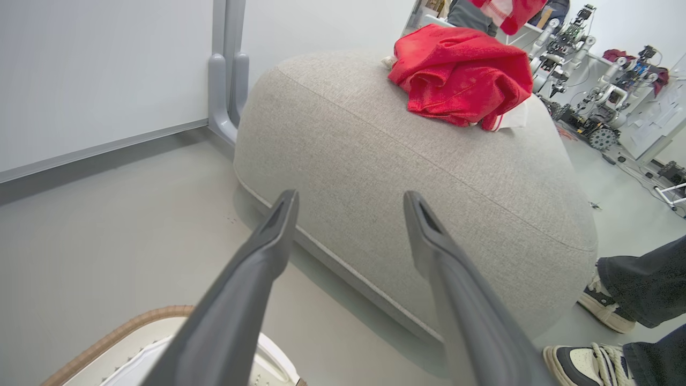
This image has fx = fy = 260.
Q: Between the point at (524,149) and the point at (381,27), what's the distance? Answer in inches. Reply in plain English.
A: About 37.5 inches apart.
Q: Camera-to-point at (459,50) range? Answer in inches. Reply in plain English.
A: About 12.1 inches.
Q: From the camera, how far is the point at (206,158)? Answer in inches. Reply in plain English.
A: Its depth is about 25.5 inches.
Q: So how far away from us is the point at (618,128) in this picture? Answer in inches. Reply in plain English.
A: Depth: 98.0 inches.
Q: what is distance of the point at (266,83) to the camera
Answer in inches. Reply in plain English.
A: About 15.6 inches.
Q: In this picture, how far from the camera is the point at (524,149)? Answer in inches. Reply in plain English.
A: 14.8 inches.
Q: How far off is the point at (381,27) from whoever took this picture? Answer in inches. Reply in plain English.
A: It's about 43.3 inches away.
